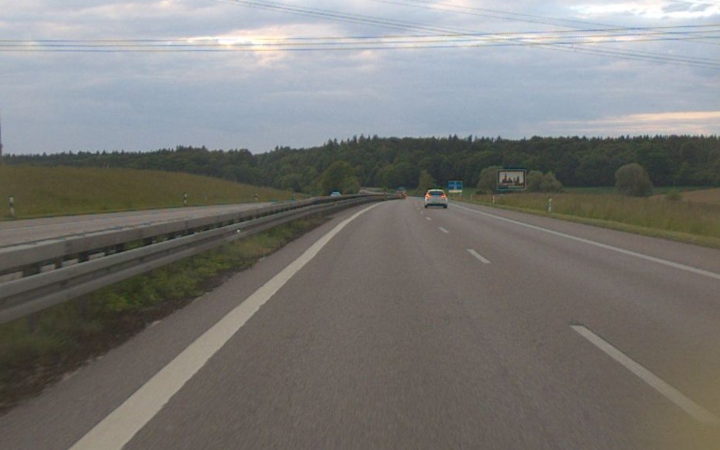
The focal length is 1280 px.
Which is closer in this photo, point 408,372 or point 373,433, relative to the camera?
point 373,433

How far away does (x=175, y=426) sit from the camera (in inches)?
320

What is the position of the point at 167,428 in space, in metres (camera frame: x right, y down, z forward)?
(-1.19, 1.20, 8.02)

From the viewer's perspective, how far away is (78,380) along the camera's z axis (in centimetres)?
996

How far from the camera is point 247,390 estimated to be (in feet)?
31.4

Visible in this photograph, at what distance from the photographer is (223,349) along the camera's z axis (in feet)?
38.8

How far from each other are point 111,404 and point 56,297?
9.55 feet

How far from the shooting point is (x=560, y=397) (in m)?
9.39

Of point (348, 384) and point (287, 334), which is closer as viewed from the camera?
point (348, 384)

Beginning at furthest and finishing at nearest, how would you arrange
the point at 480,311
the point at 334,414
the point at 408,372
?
the point at 480,311
the point at 408,372
the point at 334,414

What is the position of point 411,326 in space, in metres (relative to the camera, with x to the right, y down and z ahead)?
(0.56, 1.05, 13.84)

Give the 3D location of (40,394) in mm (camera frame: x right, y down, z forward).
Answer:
(-2306, 1163, 9423)

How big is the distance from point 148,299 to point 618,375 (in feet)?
25.0

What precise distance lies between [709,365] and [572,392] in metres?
2.08

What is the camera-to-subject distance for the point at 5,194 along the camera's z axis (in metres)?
78.5

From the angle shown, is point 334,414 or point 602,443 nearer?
point 602,443

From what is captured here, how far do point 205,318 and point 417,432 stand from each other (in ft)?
23.0

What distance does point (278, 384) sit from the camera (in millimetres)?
9833

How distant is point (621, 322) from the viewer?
14.6m

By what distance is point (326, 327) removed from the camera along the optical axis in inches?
541

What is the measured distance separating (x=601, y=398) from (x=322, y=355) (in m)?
3.10

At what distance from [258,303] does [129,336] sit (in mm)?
3786

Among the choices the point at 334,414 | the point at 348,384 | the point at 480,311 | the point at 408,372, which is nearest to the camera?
the point at 334,414
